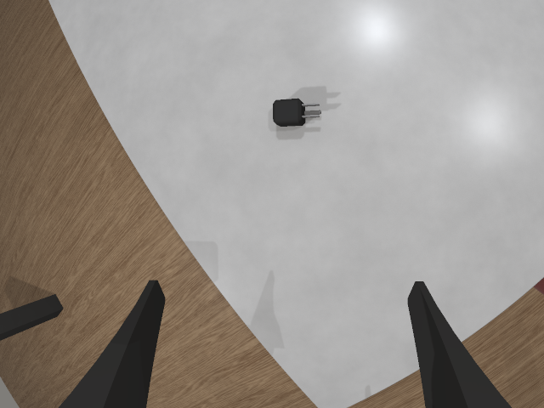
Is the surface at (496,321) or is the plug @ (292,112) the farther one from the camera?
A: the plug @ (292,112) B: the surface at (496,321)
B
Is the surface at (496,318) or is the surface at (422,131) the farther one from the camera?
A: the surface at (422,131) B: the surface at (496,318)
B
Is the surface at (305,406) or is the surface at (87,144) the farther one from the camera?
A: the surface at (305,406) B: the surface at (87,144)
B
Is the surface at (453,116) or is the surface at (45,124) the farther one from the camera?
A: the surface at (453,116) B: the surface at (45,124)
B
The plug @ (292,112) to the surface at (45,124), how far?
A: 354.8 cm B: 916.8 cm C: 570.4 cm D: 220.7 cm
D
Give me the direct distance from the surface at (496,318) to the surface at (305,406).
A: 99.4 cm B: 246.6 cm C: 388.3 cm D: 156.6 cm
A
I'd like to know the distance between the surface at (422,131) and the surface at (496,321).
A: 29.5 cm B: 125.7 cm C: 60.9 cm D: 259.7 cm
B
